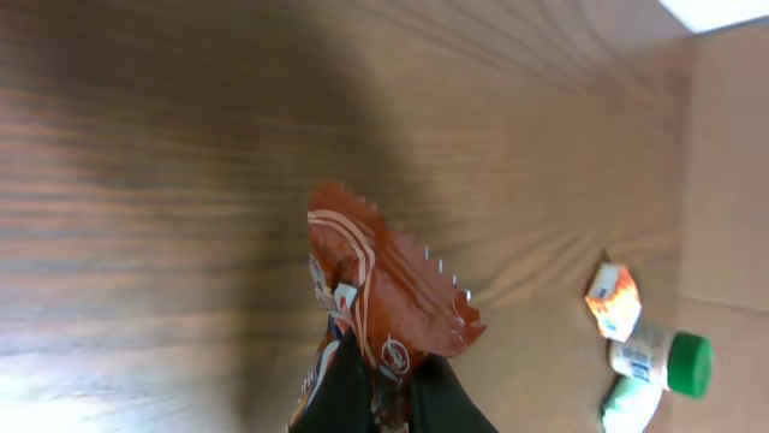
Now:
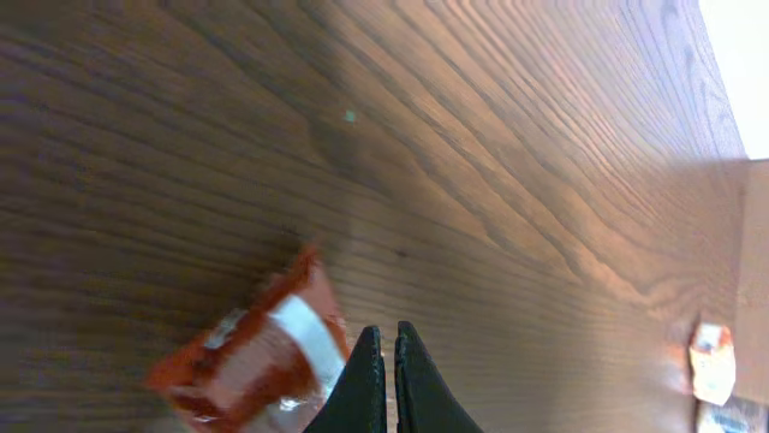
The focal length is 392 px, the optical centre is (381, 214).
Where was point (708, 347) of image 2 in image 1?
[603, 293]
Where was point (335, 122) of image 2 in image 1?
out of view
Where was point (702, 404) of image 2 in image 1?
[611, 343]
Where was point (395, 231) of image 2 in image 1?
out of view
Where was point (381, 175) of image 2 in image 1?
out of view
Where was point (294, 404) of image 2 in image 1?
out of view
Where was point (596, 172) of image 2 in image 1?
hidden
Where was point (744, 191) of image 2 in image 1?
[686, 79]
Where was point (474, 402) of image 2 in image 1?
out of view
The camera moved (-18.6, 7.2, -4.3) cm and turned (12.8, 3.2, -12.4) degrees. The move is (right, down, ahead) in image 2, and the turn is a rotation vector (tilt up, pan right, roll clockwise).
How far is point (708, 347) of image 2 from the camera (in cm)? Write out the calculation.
Match in image 1: (603, 293)
Lens distortion: small
Without the rotation = (603, 293) rotated by (-12.8, -3.2, 12.4) degrees = (560, 434)
Disparity in x = 560 - 708 = -148 px
Pixels from centre = 560 - 381 = 179 px
Depth = (focal length * move right - pixels from centre * move ahead) / disparity = (392 * (-18.6) - 179 * (-4.3)) / (-148) = (-7291.2 - (-769.7)) / (-148) = -6521.5 / (-148) = 44.1 cm
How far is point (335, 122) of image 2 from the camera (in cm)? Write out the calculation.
Match in image 1: out of view, so can't triangulate
Depth ≈ 12.4 cm
